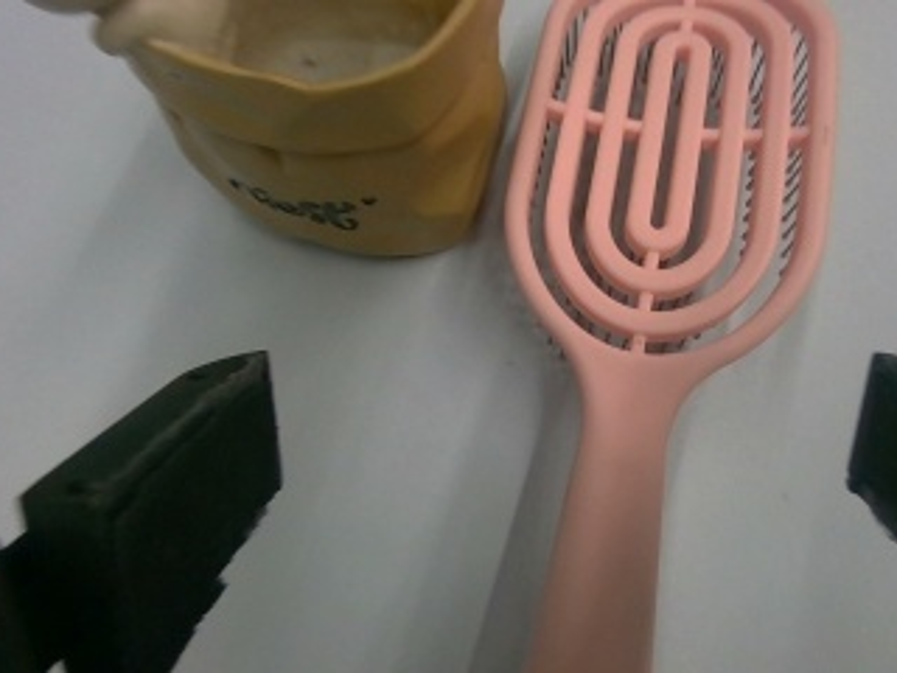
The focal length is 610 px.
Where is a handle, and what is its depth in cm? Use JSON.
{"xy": [595, 632], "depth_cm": 12.4}
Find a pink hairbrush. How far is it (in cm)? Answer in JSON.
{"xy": [674, 175], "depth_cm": 14.9}
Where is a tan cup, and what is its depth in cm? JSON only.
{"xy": [329, 99], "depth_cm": 10.6}
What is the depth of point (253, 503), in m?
0.082
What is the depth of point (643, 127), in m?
0.151
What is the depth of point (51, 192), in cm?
18.7
